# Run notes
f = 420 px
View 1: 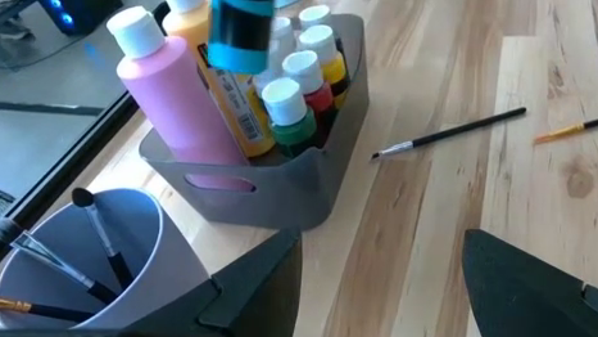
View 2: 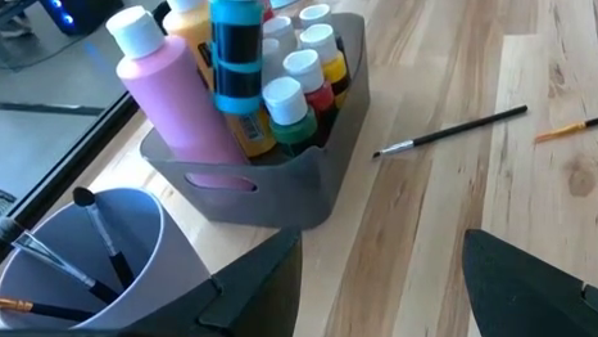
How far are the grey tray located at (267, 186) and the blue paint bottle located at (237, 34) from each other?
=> 10.0cm
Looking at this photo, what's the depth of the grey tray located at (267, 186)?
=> 28.9cm
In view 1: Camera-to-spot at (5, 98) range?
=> 289.6cm
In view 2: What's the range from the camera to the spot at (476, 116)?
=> 35.8cm
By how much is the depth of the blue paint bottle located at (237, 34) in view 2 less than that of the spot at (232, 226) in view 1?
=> 9.2cm
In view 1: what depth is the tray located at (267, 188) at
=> 28.9cm
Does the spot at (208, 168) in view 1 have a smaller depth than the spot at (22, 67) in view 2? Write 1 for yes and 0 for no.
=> 1
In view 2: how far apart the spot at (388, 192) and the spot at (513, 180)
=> 9.6cm
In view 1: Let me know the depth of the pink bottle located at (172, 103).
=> 28.9cm
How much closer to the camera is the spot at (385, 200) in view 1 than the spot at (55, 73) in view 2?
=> 266.7cm
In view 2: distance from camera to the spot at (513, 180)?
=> 30.0cm
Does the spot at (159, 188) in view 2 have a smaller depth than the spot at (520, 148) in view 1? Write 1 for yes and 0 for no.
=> 0
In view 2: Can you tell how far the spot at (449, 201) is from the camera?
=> 30.5cm
